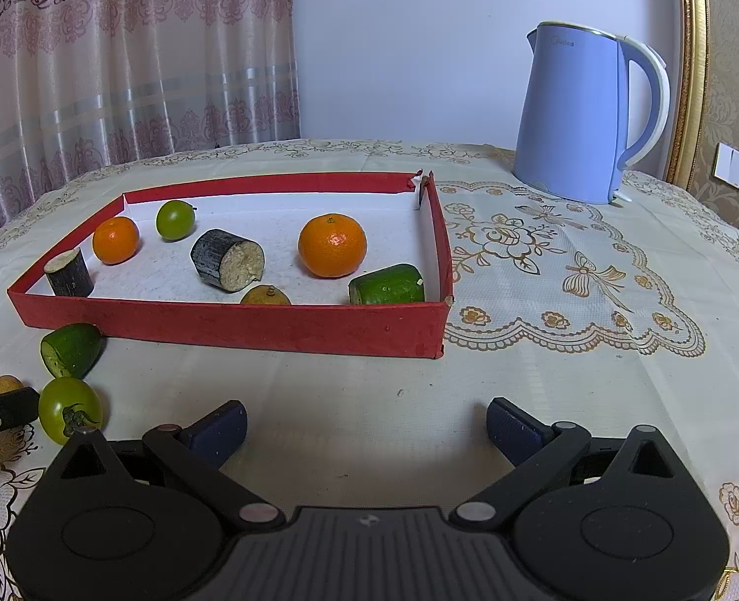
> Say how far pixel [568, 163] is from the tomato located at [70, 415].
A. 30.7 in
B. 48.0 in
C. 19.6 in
C. 19.6 in
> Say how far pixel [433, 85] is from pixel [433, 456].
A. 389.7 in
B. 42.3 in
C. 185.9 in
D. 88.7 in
B. 42.3 in
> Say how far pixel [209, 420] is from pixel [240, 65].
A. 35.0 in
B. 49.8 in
B. 49.8 in
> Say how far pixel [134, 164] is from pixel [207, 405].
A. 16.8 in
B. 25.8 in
B. 25.8 in
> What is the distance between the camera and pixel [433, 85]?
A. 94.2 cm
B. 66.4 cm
A. 94.2 cm
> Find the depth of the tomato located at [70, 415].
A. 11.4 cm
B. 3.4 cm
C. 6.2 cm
A. 11.4 cm
